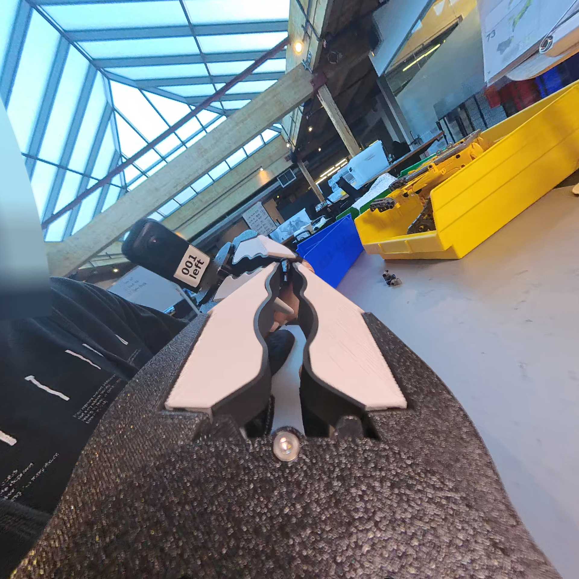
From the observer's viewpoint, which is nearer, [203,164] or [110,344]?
[110,344]

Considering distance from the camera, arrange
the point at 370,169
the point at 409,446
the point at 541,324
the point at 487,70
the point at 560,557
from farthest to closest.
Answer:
1. the point at 370,169
2. the point at 487,70
3. the point at 541,324
4. the point at 560,557
5. the point at 409,446

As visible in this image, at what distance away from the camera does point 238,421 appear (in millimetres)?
70

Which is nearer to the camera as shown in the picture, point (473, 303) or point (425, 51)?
point (473, 303)

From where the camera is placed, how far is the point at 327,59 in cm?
473.9

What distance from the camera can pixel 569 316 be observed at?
0.566ft

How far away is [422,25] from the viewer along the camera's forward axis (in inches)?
163.84

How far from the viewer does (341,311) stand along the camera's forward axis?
9.7 cm

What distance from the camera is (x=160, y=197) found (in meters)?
4.869

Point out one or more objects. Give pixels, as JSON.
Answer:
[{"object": "small black peg", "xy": [284, 270]}]

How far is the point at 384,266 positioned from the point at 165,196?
5463mm

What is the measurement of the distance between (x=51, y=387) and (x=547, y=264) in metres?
0.459

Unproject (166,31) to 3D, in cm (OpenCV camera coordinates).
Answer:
(-208.7, -437.6, 411.6)

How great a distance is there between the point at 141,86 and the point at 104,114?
3.115ft

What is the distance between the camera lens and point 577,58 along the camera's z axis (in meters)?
2.918

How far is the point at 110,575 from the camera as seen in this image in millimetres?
37

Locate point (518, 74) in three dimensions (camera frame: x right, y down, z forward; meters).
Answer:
(0.280, -0.263, 0.297)

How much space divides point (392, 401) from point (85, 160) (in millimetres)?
7022
